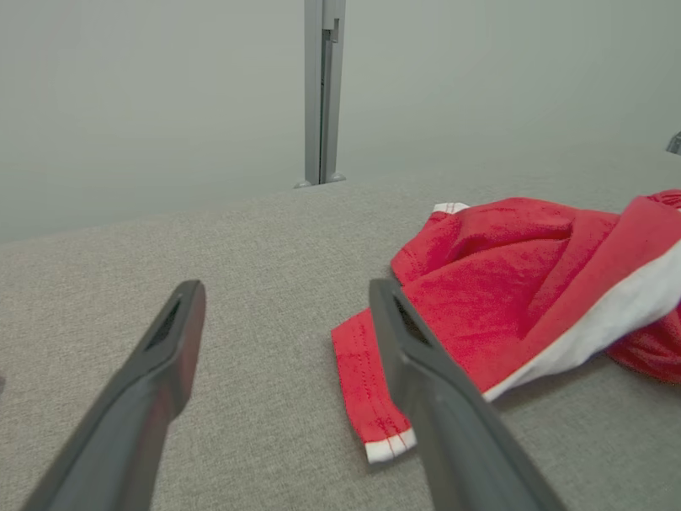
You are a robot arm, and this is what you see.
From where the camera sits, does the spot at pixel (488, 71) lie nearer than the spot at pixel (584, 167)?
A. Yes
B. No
B.
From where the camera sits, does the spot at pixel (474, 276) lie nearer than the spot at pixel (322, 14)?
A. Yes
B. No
A.
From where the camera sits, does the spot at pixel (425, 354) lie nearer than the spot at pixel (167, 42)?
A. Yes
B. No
A.
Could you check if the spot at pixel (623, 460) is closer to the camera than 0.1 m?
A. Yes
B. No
B.
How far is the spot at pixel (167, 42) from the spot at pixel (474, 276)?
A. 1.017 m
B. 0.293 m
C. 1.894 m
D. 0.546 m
D.
